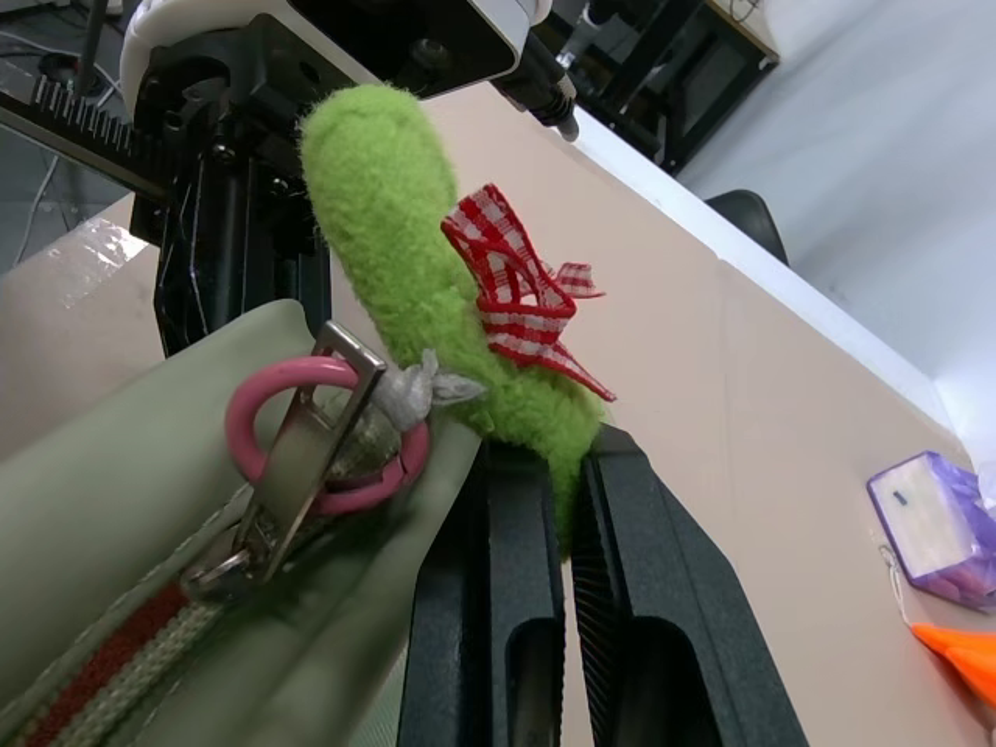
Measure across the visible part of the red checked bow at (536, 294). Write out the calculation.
Real size: about 2.6 cm
Edges: (492, 184), (570, 378)
Apparent size = sqrt((570 - 492)^2 + (378 - 184)^2) = 209 px
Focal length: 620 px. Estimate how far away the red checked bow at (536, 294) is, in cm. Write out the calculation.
Distance = focal length * real size / apparent size = 620 * 2.6 / 209 = 7.7 cm
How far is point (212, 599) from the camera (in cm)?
7.9
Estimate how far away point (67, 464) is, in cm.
7.8
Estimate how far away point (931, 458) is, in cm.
51.7
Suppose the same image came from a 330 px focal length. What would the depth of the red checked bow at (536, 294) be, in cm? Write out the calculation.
Distance = focal length * real size / apparent size = 330 * 2.6 / 209 = 4.1 cm
